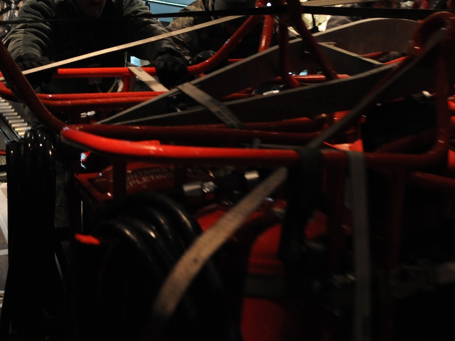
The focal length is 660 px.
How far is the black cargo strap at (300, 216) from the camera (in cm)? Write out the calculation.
Edge pixels: (308, 146), (292, 272)
Real span ≈ 25.1 cm
Span in the image = √((308 - 292)² + (272 - 146)²) = 127 px
Distance from the camera = focal length × real span / span in the image = 660 × 25.1 / 127 = 130.4 cm
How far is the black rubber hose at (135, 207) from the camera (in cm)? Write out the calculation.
Edge pixels: (109, 202), (201, 234)
Real span ≈ 21.7 cm
Span in the image = √((201 - 109)² + (234 - 202)²) = 97 px
Distance from the camera = focal length × real span / span in the image = 660 × 21.7 / 97 = 147.6 cm
